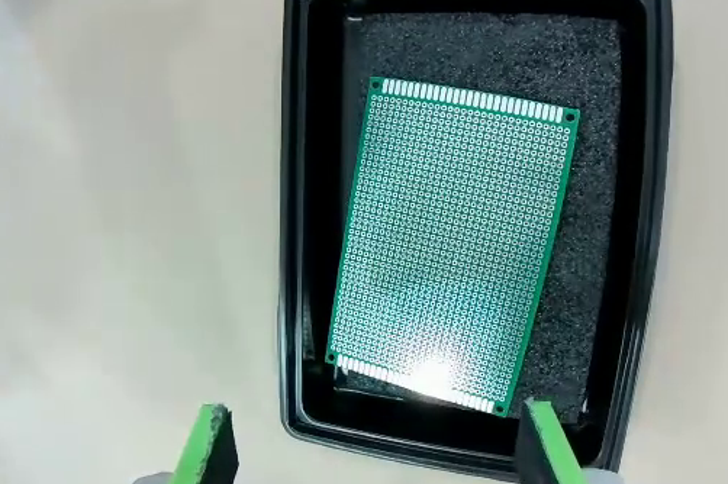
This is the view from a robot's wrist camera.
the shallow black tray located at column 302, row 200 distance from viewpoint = 19.5 cm
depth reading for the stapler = No stapler in view
